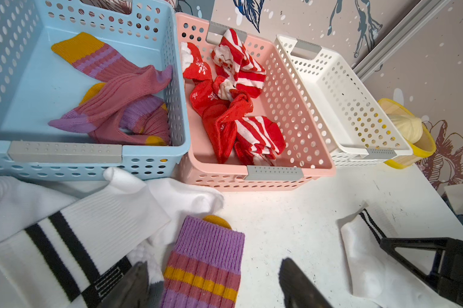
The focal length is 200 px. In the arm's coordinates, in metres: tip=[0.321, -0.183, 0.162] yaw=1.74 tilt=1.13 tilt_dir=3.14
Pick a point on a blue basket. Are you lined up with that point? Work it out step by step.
Blue basket: pixel (1, 85)
Where the gripper would land if it went straight down: (163, 290)
Error right in the image ≈ -0.216 m
Error up in the image ≈ 0.185 m
Image right, in the arm's axes = (cos(yaw), sin(yaw)) = (cos(1.74), sin(1.74)) = (-0.168, 0.986)
Image up, in the arm's axes = (-sin(yaw), cos(yaw)) = (-0.986, -0.168)
Move = error right × image right + error up × image up = -0.216 × (-0.168, 0.986) + 0.185 × (-0.986, -0.168) = (-0.146, -0.244) m
New position = tip + move = (0.321, -0.183) + (-0.146, -0.244) = (0.175, -0.427) m
Distance to move = √((-0.146)² + (-0.244)²) = 0.284 m
Lined up (within 0.02 m)? 0.284 ≥ 0.02, so no
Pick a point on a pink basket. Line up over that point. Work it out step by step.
Pink basket: pixel (296, 158)
Where the gripper would land if it went straight down: (163, 290)
Error right in the image ≈ 0.192 m
Error up in the image ≈ 0.178 m
Image right, in the arm's axes = (cos(yaw), sin(yaw)) = (cos(1.74), sin(1.74)) = (-0.168, 0.986)
Image up, in the arm's axes = (-sin(yaw), cos(yaw)) = (-0.986, -0.168)
Move = error right × image right + error up × image up = 0.192 × (-0.168, 0.986) + 0.178 × (-0.986, -0.168) = (-0.208, 0.159) m
New position = tip + move = (0.321, -0.183) + (-0.208, 0.159) = (0.113, -0.024) m
Distance to move = √((-0.208)² + 0.159²) = 0.262 m
Lined up before moving (within 0.02 m)? 0.262 ≥ 0.02, so no
